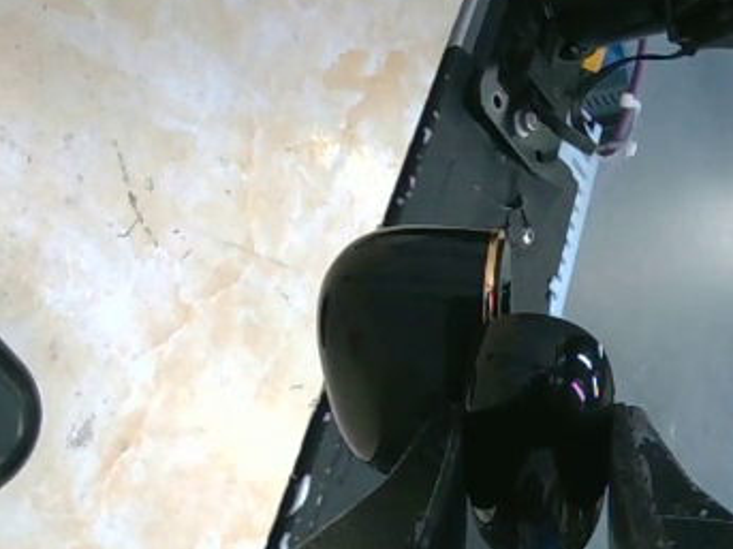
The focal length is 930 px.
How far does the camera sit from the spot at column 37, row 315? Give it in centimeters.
Close to 26.2 centimeters.
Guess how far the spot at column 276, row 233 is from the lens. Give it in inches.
12.9 inches, roughly.
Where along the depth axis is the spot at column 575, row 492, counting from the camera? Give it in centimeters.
Looks like 12.9 centimeters.
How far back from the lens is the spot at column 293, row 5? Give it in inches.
13.5 inches from the camera.
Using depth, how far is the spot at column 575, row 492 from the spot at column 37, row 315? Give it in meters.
Straight line: 0.177 meters.
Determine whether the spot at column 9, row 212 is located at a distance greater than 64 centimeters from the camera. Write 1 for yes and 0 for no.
0
